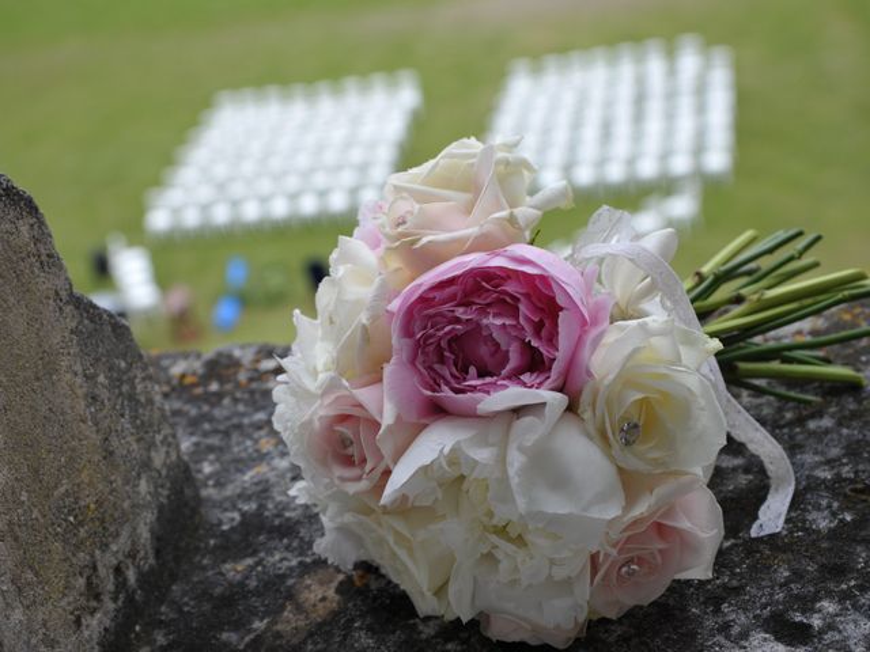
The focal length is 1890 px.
dist the bridal bouquet at (519, 401) to the white satin ribbon at (727, 402) - 140 mm
dist the green flower stem at (798, 291) to the ribbon tail at (771, 466) - 145 mm
the bridal bouquet at (519, 401) est. width - 236 mm
